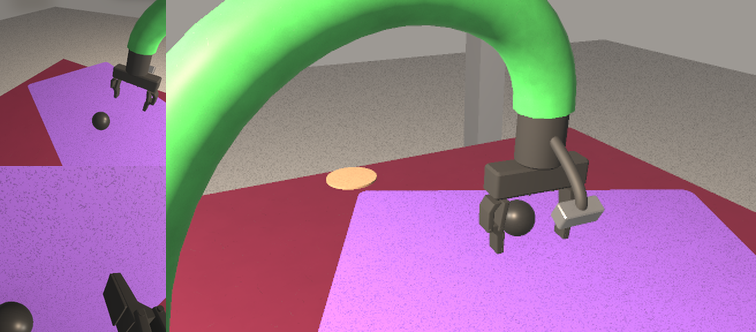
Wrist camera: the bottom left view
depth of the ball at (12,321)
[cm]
15 cm.
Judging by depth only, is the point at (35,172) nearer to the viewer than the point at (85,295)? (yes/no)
Yes.
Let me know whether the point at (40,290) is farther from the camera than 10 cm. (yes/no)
Yes.
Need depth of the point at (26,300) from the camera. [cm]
19 cm.
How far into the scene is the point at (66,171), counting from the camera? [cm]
12 cm.
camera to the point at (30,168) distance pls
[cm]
11 cm.
